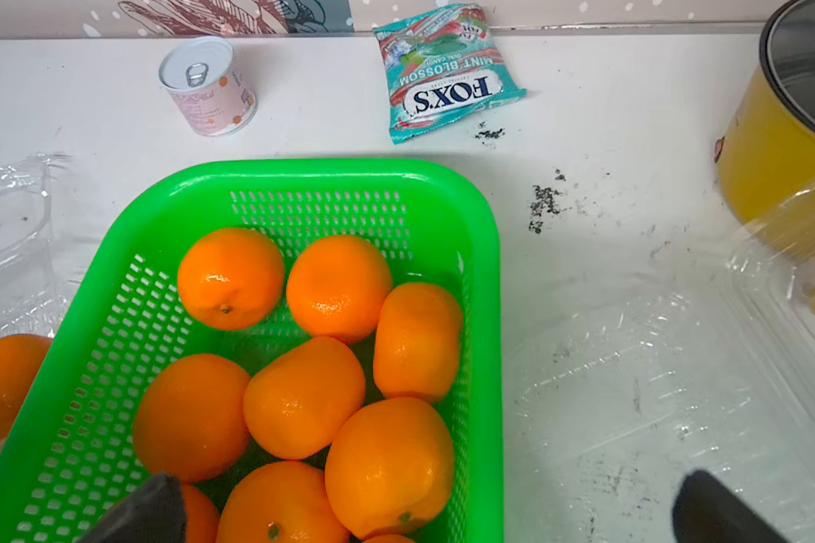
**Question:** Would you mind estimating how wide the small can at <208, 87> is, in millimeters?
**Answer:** 66 mm

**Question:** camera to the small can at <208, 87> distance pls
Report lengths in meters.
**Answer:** 0.478 m

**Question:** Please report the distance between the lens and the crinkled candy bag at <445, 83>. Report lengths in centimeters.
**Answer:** 49.1 cm

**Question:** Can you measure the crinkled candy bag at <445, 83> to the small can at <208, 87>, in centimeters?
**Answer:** 22.8 cm

